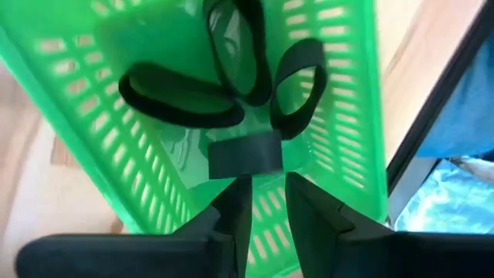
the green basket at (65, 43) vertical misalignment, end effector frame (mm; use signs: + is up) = 58
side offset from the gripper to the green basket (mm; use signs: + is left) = 74
